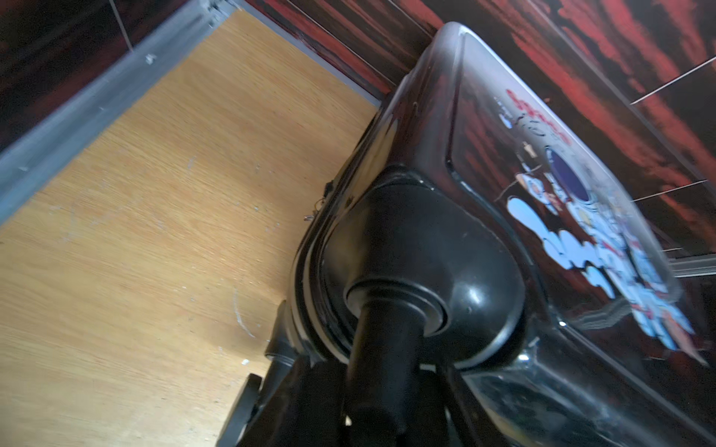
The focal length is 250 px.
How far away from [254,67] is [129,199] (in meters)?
0.280

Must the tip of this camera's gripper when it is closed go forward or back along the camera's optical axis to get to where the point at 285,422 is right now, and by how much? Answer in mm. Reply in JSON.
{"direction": "back", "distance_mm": 31}

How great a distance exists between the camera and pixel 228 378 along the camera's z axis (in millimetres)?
304

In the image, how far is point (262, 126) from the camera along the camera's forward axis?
0.413 meters

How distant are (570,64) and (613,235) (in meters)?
0.273

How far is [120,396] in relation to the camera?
263 mm

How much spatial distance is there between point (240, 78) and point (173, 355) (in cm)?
39.5

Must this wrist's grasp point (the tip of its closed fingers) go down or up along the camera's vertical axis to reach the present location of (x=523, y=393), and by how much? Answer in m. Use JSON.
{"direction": "down", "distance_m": 0.019}

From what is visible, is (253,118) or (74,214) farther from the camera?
(253,118)

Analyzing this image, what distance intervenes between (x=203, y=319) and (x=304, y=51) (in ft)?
1.542

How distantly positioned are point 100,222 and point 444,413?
0.404 meters

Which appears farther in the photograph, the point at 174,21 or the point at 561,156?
the point at 174,21

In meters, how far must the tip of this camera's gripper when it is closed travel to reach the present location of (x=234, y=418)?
0.193

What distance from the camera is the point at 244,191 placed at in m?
0.372

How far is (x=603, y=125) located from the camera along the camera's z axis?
1.387 ft

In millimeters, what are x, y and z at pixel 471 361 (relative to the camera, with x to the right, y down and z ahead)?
(42, 50, 95)

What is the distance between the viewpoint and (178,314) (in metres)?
0.301

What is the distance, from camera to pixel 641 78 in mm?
350

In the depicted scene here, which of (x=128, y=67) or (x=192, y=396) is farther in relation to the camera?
(x=128, y=67)

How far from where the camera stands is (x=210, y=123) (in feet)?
1.244

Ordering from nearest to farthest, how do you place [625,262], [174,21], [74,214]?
[625,262] → [74,214] → [174,21]

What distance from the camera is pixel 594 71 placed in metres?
0.365

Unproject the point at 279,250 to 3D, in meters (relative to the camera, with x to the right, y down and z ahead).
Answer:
(-0.121, 0.038, 0.369)

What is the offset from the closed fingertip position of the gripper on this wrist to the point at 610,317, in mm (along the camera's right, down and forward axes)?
(146, 2, 52)

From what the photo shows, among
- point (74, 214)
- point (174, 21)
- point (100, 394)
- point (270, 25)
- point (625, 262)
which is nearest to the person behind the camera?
point (625, 262)

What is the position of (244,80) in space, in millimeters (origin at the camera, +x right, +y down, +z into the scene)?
(-198, -225, 423)

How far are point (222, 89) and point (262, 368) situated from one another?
1.304 feet
